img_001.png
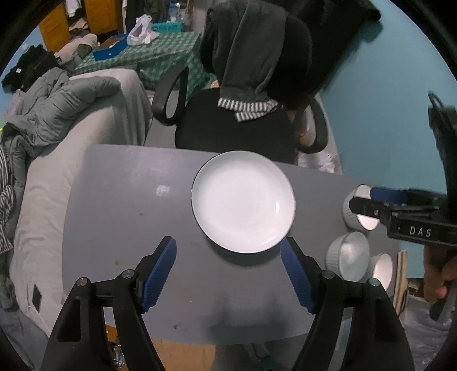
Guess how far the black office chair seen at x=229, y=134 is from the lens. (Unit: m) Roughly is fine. about 0.60 meters
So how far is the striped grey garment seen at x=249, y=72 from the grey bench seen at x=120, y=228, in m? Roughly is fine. about 0.67 meters
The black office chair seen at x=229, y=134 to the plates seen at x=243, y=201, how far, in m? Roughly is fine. about 0.38 meters
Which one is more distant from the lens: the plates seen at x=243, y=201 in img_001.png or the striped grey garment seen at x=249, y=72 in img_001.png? the striped grey garment
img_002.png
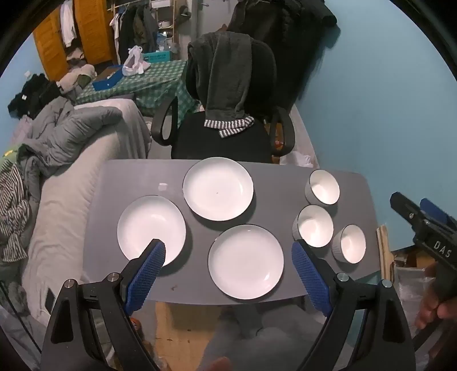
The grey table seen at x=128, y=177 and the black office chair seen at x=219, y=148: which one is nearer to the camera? the grey table
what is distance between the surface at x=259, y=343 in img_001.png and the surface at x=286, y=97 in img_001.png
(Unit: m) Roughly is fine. about 0.84 meters
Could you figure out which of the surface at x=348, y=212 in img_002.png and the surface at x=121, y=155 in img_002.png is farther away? the surface at x=121, y=155 in img_002.png
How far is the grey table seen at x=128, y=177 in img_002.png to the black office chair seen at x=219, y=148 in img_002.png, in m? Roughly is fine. about 0.43 meters
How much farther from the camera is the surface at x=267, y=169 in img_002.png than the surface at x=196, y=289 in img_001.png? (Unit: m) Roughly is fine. 0.23 meters
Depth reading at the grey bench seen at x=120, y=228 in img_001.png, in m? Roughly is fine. about 0.27 meters
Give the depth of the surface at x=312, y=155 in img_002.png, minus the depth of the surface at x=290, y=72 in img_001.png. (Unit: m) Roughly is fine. 0.35 meters
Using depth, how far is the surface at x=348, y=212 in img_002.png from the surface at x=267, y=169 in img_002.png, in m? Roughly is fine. about 0.30 meters
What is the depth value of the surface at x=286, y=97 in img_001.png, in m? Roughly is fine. about 0.65 meters
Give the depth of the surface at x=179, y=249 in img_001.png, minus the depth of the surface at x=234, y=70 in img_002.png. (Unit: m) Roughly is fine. -0.35 meters
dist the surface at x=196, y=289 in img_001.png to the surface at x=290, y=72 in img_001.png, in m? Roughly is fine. about 0.74 meters
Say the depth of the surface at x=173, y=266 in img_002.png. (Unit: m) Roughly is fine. about 0.36 meters
